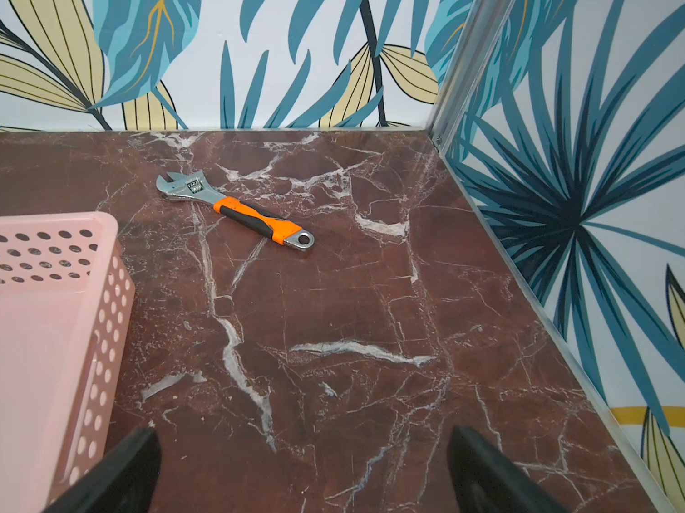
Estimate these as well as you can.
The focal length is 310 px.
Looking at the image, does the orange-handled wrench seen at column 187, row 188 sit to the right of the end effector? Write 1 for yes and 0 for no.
0
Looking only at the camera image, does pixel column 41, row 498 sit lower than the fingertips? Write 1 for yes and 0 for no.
1.
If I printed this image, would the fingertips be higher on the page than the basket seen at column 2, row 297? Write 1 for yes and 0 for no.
0.
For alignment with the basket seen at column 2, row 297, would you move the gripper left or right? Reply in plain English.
Horizontally, the basket seen at column 2, row 297 is offset from the gripper to the left.
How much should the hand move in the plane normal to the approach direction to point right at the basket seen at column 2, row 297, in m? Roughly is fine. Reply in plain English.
To center the basket seen at column 2, row 297 on the tool axis, the gripper moves 0.27 m left and 0.06 m down.
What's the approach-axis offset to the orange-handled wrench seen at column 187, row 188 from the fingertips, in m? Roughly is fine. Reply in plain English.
To be level with the orange-handled wrench seen at column 187, row 188, the gripper must still advance 0.30 m.
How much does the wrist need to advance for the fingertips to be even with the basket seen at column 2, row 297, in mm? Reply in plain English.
The basket seen at column 2, row 297 lies ahead of the gripper tips, along the gripper axis, by 167 mm.
